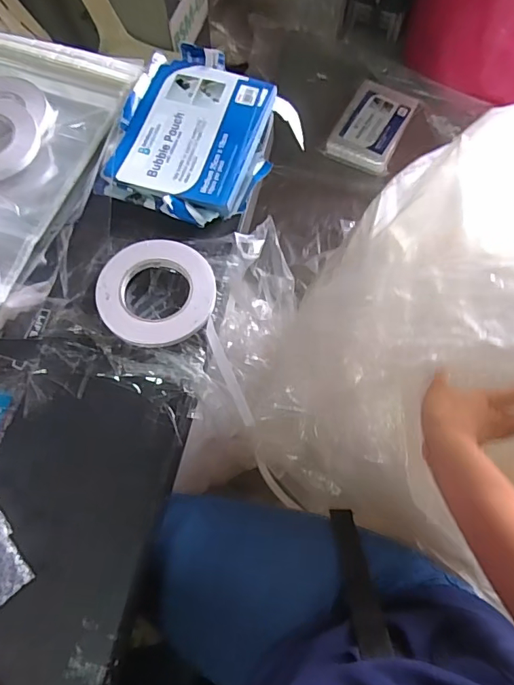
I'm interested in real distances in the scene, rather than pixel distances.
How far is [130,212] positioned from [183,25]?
837 millimetres

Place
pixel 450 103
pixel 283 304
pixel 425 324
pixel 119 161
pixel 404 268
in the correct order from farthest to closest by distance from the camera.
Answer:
pixel 450 103 > pixel 283 304 > pixel 119 161 > pixel 404 268 > pixel 425 324

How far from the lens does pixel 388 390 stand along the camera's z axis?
1.562 feet

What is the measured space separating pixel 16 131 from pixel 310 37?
1.43m

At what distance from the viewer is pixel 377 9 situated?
1.61m

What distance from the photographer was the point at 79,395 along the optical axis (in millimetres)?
516

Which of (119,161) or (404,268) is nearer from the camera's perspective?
(404,268)

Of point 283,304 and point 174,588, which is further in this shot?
point 283,304

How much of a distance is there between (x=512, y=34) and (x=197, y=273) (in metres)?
1.34

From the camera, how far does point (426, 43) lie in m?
1.52

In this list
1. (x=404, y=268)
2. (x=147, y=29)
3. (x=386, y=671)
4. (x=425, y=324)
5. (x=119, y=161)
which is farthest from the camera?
(x=147, y=29)

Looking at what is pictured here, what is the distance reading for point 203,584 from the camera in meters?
0.48

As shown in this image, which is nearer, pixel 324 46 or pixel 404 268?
pixel 404 268

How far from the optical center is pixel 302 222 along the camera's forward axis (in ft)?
4.81

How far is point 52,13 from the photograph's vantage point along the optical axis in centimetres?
116.7

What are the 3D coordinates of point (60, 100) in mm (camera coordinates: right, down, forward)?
(-266, -327, 649)

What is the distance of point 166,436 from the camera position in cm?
49.7

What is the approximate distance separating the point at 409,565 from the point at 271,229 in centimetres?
43.4

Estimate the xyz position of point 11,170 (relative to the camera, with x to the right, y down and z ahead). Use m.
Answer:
(-0.306, -0.214, 0.597)

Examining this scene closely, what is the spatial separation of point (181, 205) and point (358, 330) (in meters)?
0.26

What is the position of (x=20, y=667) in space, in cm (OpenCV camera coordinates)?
(-20.8, 28.6, 42.1)

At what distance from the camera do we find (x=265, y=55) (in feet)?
5.15

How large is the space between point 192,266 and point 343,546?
0.34m
